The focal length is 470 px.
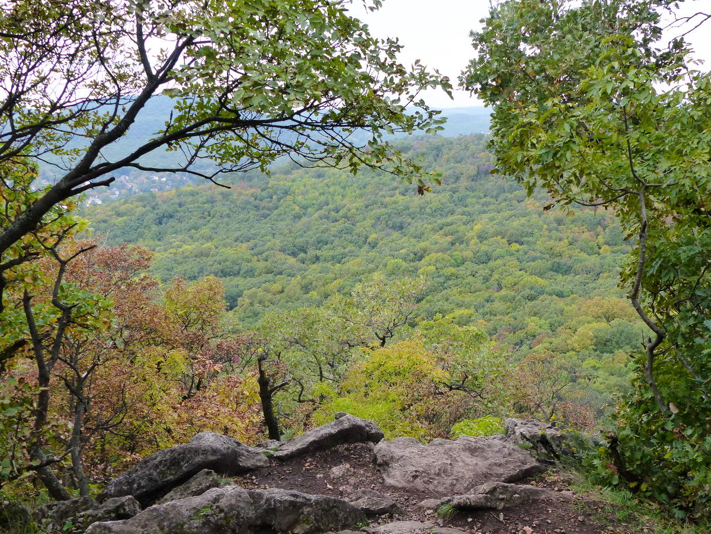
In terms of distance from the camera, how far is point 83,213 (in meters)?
53.1

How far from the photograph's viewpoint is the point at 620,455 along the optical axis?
520 centimetres

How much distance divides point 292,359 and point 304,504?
1750 centimetres

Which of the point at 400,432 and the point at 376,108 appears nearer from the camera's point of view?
the point at 376,108

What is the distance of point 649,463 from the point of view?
4.89m

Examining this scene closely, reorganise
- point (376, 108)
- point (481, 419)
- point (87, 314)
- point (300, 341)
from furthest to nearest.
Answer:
point (300, 341)
point (481, 419)
point (87, 314)
point (376, 108)

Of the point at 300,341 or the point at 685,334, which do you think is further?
the point at 300,341

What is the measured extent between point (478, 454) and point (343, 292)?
147ft

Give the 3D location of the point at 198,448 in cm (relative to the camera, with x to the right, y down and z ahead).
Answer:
(-209, 240, 629)

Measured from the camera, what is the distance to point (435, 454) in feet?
24.7

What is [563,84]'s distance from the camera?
631 cm

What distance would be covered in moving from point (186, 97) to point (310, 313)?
19866 millimetres

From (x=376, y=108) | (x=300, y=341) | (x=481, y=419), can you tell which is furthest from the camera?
(x=300, y=341)

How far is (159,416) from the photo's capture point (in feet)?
37.2

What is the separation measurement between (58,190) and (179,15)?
1627 millimetres

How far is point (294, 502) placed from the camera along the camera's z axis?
15.1ft

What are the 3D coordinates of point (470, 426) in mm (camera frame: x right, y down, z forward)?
(2688, 3730, 11109)

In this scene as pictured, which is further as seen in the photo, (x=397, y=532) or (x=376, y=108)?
(x=397, y=532)

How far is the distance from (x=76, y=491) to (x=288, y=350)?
621 inches

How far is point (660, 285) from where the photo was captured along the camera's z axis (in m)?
4.82

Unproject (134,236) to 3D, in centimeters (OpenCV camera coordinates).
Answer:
(-3427, -473, 7338)

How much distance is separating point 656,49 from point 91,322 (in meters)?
8.57

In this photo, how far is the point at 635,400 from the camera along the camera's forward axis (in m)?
5.15
